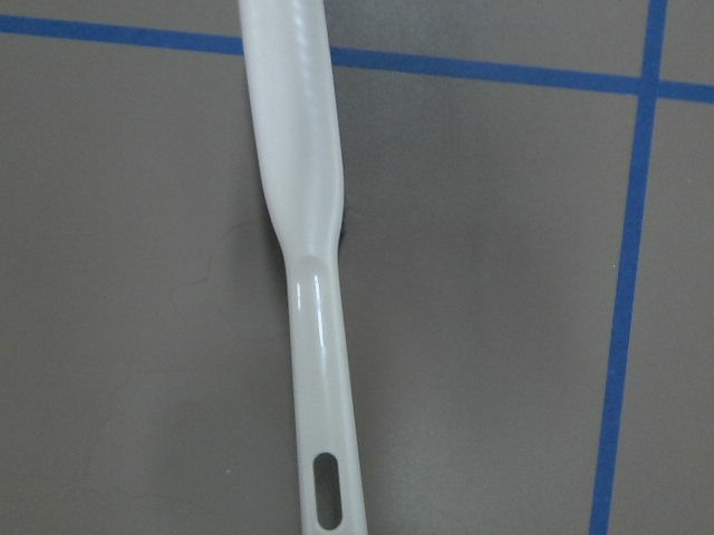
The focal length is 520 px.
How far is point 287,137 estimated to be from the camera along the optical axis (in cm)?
23.6

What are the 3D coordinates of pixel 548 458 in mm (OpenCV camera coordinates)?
(104, 106, 284)

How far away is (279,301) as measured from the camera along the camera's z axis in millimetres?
287

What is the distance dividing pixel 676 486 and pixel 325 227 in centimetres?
24.0

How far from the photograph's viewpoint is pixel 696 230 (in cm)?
28.2

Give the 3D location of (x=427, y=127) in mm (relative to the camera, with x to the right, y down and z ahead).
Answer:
(38, -77, 285)

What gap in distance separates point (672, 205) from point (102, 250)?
0.32m

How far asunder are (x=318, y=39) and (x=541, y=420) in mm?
229

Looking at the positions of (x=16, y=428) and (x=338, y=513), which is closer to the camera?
(x=338, y=513)

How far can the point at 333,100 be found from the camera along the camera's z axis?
240 mm

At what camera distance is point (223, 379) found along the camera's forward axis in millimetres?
288

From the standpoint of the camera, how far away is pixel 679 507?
28.2 centimetres

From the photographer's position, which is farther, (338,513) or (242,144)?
(242,144)

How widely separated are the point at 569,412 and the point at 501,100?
0.578 feet

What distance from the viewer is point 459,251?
0.28m

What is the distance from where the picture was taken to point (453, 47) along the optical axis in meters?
0.28

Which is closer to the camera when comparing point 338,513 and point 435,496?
point 338,513

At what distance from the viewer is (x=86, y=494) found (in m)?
0.29

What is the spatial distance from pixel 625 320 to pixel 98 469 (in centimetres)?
30.5

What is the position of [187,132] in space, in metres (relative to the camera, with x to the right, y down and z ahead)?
(-0.095, -0.075, 0.288)

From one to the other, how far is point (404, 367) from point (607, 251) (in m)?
0.13
